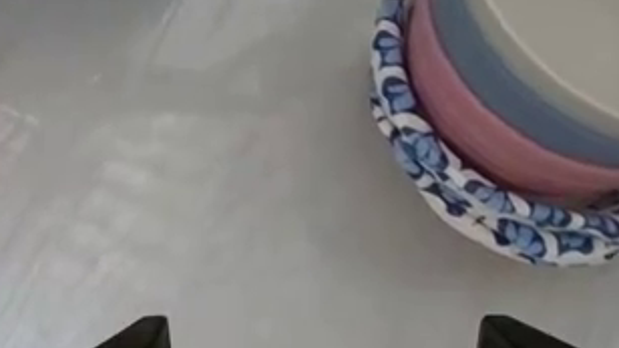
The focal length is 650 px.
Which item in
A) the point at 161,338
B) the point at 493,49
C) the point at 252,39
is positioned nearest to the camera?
the point at 161,338

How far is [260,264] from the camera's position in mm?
282

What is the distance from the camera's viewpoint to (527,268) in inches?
12.60

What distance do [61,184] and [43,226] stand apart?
0.068 feet

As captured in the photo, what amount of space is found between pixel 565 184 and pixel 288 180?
120mm

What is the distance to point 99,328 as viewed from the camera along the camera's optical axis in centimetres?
25.0

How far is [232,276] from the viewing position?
0.904 feet

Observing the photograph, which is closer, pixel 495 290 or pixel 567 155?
pixel 567 155

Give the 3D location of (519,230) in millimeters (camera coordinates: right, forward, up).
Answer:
(73, 233, -20)

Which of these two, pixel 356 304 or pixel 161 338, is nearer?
pixel 161 338

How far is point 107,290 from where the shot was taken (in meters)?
0.258

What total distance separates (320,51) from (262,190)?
0.294 feet

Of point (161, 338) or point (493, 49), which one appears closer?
point (161, 338)

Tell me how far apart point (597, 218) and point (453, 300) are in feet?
0.285

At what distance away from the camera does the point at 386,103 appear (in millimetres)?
251

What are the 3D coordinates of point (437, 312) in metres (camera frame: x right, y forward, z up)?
(0.057, 0.294, -0.063)

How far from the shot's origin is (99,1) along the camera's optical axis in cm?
32.5

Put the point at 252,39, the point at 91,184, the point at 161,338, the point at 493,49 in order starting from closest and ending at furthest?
1. the point at 161,338
2. the point at 493,49
3. the point at 91,184
4. the point at 252,39

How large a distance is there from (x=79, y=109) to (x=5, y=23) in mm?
58

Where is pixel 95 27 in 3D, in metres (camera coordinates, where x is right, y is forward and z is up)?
(-0.105, 0.317, 0.071)

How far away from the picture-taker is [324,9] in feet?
1.185

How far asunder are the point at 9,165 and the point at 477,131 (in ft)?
0.633

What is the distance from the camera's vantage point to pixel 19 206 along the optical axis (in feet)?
0.870
